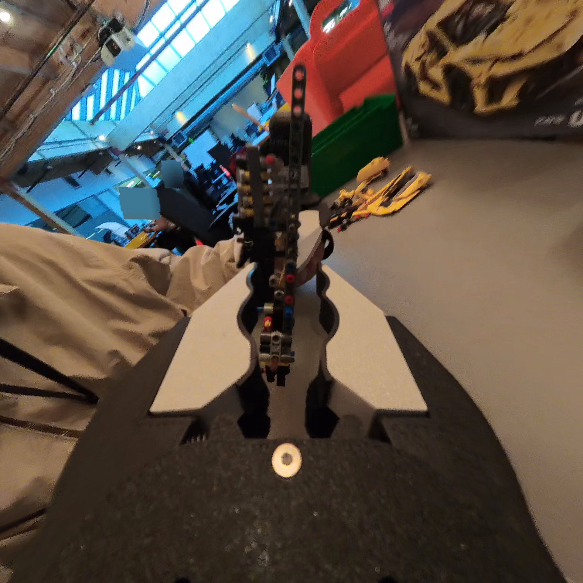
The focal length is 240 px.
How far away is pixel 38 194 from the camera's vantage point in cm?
499.2

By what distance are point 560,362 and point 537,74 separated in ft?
1.113

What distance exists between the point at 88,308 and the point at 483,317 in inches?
19.54

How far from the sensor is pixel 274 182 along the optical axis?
0.452ft

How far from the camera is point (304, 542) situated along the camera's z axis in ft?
0.130

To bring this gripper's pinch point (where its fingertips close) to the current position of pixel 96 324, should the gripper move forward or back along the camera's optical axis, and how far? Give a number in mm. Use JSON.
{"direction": "forward", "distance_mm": 210}

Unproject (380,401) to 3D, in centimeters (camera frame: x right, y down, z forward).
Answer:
(2.3, 2.9, 6.4)

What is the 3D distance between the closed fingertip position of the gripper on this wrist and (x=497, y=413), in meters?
0.170

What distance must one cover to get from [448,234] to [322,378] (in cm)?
30.4

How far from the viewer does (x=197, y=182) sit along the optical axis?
3.694 metres

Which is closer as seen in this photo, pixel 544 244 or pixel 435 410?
pixel 435 410

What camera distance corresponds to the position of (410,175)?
0.408 m

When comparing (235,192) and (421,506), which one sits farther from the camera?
(235,192)

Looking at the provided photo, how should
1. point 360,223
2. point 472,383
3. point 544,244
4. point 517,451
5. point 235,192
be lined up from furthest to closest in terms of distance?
point 235,192 > point 360,223 > point 544,244 > point 472,383 > point 517,451

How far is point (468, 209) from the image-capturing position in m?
0.309

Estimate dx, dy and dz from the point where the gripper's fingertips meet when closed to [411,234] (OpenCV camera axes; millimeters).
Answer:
(167, -63, 185)

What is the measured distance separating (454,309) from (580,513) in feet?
0.471

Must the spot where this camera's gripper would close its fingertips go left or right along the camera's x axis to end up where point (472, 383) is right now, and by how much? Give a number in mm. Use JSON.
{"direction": "right", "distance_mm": 137}

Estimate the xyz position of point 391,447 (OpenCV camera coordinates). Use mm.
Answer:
(21, 33, 52)

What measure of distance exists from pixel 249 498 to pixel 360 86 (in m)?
0.881

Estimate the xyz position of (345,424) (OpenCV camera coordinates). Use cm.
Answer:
(1.3, 3.2, 5.8)

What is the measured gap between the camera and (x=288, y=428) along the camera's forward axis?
0.244 m

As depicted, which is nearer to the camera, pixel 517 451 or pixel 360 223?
pixel 517 451

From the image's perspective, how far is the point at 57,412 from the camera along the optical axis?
0.297 meters

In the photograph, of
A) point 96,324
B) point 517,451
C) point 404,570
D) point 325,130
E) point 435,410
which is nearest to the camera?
point 404,570

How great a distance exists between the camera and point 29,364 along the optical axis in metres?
0.287

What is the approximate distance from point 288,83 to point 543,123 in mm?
728
